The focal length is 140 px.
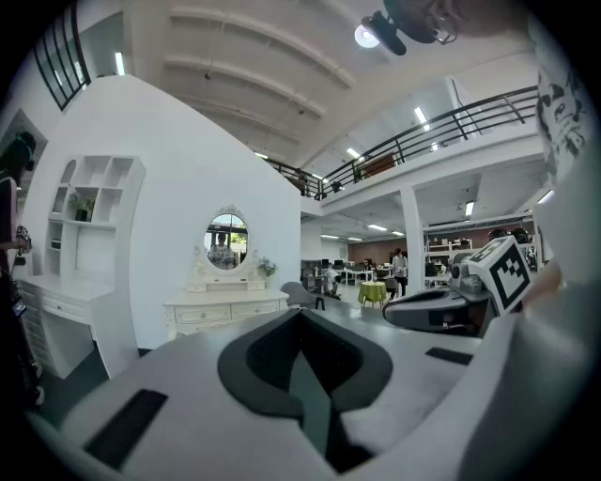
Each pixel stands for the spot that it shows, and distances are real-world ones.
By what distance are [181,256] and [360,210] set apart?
4.11 metres

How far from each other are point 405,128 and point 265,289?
460.5cm

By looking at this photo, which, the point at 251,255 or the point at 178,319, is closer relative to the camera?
the point at 178,319

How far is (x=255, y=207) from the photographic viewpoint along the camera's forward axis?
156.6 cm

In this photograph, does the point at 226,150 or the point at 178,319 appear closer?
the point at 178,319

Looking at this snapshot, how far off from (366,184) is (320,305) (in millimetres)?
2728

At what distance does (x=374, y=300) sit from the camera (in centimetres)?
293.1

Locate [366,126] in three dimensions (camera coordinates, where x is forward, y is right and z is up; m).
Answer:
(2.965, 1.756, 3.092)

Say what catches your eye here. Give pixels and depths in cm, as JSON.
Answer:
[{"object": "distant dressing table", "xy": [225, 306], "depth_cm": 96.1}]

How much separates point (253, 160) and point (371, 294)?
135.09 inches

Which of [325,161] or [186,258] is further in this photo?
[325,161]

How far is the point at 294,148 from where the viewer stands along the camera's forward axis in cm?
421.0

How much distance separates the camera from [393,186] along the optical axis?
2420 millimetres

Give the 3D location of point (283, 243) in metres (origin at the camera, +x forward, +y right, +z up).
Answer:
(1.729, -0.216, -0.020)

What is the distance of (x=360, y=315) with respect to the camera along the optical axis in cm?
225.5

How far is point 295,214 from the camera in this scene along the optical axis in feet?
6.13

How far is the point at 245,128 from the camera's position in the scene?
330.1 centimetres

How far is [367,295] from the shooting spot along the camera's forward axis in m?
3.02
